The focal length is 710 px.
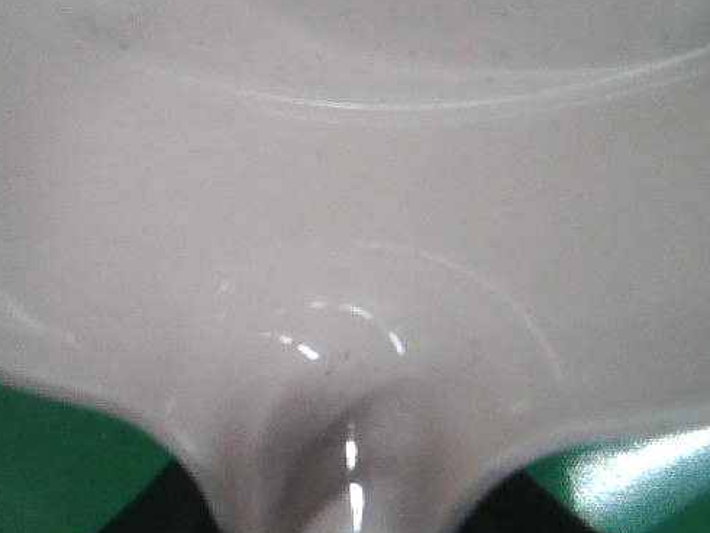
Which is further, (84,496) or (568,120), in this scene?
(84,496)

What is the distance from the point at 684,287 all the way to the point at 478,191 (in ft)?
0.110

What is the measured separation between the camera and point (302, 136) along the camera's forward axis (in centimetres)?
11.7

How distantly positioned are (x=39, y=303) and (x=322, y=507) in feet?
0.176

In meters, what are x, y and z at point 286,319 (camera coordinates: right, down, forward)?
(-0.011, 0.008, 0.110)

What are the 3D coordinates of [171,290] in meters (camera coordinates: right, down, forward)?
(-0.028, 0.004, 0.109)

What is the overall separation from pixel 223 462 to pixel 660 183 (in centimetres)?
7.9

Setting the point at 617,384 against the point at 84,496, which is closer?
the point at 617,384

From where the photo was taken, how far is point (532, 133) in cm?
11.6

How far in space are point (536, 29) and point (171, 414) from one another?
0.084m

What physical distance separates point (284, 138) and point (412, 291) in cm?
3.3

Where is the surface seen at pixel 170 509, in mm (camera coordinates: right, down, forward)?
(-21, 28, 83)

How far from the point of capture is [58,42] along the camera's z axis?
0.362ft

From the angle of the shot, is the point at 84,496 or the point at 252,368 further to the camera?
the point at 84,496

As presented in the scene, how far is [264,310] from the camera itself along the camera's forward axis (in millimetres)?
110

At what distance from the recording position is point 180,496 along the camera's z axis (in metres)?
0.086

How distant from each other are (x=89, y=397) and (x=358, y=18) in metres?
0.089

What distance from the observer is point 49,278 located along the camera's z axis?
10.8cm

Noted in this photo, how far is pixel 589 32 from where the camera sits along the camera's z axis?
11.3cm

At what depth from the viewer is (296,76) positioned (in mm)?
115

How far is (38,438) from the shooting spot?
0.693 feet
